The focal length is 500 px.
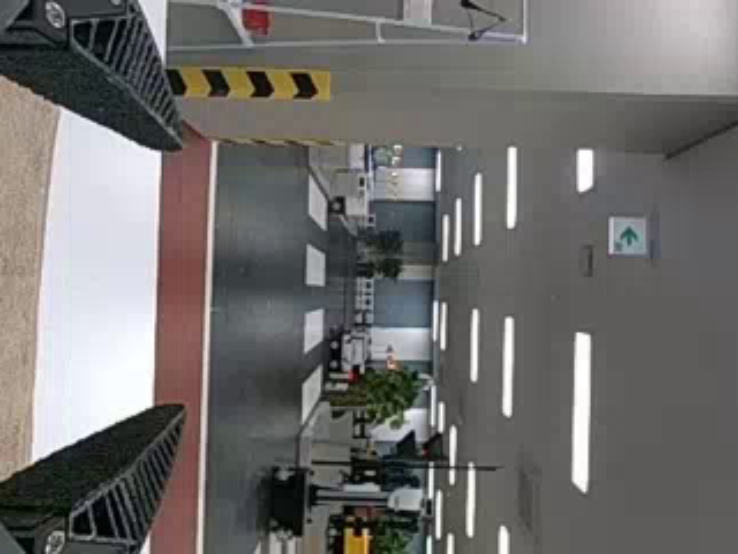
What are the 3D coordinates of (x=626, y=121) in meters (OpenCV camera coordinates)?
(1.241, -0.752, 2.363)

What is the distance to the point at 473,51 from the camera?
2096 millimetres

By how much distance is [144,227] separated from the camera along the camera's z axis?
0.537 meters

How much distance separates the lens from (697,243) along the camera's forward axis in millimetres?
2564

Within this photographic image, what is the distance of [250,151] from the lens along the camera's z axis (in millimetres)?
3939

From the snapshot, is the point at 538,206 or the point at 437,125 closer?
the point at 437,125

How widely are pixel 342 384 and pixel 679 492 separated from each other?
22.606 ft

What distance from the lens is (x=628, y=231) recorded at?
296.6 cm

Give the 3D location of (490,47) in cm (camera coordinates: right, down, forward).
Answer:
(51.4, -97.3, 209.6)

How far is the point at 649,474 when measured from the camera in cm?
297.8

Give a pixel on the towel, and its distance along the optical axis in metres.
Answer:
(1, 278), 0.327 metres

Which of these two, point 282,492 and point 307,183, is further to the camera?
point 307,183

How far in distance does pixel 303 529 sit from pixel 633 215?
3.989m

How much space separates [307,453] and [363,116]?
5.056 m

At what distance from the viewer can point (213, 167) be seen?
312.0 cm

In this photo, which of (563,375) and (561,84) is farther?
(563,375)

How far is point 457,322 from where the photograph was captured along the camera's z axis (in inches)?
370.76

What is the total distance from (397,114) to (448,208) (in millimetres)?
7435
